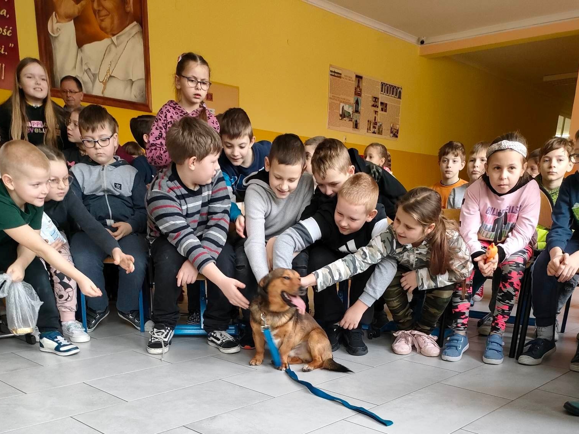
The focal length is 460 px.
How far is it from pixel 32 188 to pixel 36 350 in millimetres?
796

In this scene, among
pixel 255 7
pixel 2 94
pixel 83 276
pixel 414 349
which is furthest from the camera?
pixel 255 7

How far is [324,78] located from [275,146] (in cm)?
440

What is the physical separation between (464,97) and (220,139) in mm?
7771

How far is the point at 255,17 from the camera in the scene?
5.43 m

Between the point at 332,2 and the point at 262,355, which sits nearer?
the point at 262,355

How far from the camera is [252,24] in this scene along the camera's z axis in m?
5.41

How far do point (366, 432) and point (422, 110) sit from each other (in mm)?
7415

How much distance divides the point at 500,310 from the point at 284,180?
126 centimetres

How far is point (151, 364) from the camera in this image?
6.65 feet

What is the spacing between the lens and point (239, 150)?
2626mm

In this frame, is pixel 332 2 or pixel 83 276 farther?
pixel 332 2

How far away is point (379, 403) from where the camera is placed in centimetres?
166

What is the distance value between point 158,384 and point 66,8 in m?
3.63

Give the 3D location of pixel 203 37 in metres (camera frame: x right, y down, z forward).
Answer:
(-0.93, -1.94, 4.95)

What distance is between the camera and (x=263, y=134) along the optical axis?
222 inches

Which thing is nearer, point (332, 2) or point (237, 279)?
point (237, 279)

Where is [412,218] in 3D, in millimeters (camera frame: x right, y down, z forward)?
(560, 5, 2086)

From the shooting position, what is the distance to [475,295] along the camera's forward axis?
3.24 meters

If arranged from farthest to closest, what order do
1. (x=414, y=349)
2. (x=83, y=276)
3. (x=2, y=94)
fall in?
(x=2, y=94)
(x=414, y=349)
(x=83, y=276)

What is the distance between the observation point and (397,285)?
91.6 inches

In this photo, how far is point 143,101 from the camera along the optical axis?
4.51 meters

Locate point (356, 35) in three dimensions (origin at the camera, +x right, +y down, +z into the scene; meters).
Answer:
(0.99, -2.67, 6.72)
